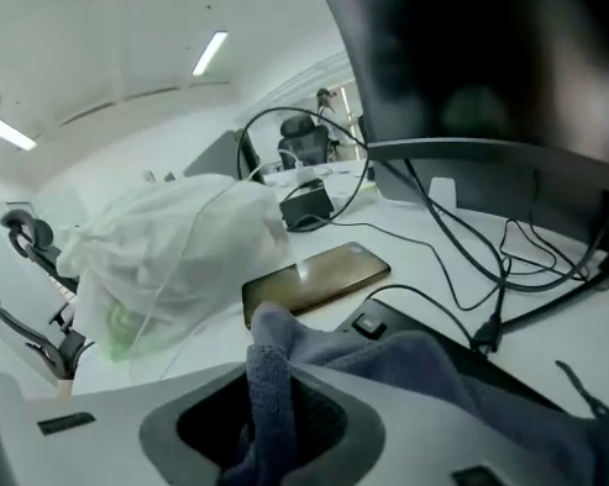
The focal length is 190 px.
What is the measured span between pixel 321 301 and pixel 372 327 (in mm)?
63

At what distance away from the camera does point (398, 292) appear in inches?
6.39

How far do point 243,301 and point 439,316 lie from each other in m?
0.182

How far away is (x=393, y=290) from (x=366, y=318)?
0.201 ft

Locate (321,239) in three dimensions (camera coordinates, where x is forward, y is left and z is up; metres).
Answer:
(0.278, -0.026, 0.005)

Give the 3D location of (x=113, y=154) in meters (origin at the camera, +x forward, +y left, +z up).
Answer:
(2.077, 3.149, 1.678)

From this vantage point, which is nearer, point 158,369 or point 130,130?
point 158,369

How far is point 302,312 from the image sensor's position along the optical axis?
0.166 metres

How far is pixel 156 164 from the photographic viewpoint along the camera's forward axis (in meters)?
2.655

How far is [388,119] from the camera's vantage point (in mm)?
151

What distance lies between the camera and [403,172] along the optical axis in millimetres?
274

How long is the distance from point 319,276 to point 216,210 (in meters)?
0.128

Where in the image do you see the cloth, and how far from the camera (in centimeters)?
(430, 378), 10.1 centimeters

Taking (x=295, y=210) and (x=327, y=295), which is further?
(x=295, y=210)

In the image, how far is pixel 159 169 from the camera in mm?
2710

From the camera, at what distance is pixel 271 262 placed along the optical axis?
23.4 centimetres

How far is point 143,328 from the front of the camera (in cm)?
14.5

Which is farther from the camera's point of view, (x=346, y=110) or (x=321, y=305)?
(x=346, y=110)
